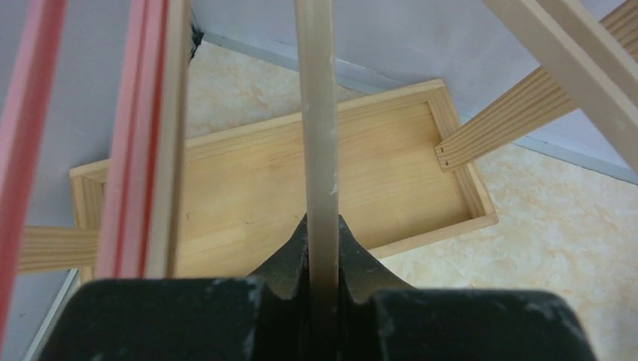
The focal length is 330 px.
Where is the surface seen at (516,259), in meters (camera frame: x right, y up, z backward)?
(0.294, -0.121, -0.492)

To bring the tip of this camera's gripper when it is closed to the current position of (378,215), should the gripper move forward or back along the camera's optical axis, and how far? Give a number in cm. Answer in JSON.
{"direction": "forward", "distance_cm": 34.9}

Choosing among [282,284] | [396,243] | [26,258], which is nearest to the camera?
[282,284]

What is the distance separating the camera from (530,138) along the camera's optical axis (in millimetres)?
543

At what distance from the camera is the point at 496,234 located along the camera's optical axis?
1.644 feet

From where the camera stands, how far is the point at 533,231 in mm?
504

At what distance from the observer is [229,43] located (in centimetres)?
57.4

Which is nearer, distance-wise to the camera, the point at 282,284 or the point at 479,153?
the point at 282,284

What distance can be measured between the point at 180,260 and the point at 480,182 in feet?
1.48

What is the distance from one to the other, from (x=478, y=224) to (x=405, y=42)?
284 millimetres

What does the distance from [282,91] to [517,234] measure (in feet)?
1.45

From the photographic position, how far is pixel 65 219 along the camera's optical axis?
0.47 m

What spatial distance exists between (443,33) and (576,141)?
0.29 meters

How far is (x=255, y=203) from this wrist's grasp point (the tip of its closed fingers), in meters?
0.36

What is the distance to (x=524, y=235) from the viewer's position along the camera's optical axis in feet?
1.65

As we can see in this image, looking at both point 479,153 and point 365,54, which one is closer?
point 479,153

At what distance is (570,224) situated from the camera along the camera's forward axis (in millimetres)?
508

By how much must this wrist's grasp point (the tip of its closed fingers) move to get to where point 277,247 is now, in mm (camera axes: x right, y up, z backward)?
(-70, -79, -333)

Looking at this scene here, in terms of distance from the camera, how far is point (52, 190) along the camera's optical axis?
1.419 feet

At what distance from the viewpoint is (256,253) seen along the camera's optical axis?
0.48 m

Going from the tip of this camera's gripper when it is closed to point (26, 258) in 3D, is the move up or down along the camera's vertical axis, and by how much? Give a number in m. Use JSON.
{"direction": "down", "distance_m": 0.057}

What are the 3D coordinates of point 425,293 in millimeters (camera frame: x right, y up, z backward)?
(10, -12, -34)

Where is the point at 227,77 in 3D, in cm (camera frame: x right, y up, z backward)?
(-16.6, 17.6, -55.6)

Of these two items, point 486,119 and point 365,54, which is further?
point 365,54

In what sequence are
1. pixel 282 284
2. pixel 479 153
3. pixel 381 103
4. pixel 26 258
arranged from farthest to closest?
pixel 381 103 > pixel 479 153 > pixel 26 258 > pixel 282 284

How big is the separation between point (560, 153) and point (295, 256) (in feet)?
1.98

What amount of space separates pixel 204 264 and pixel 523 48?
532mm
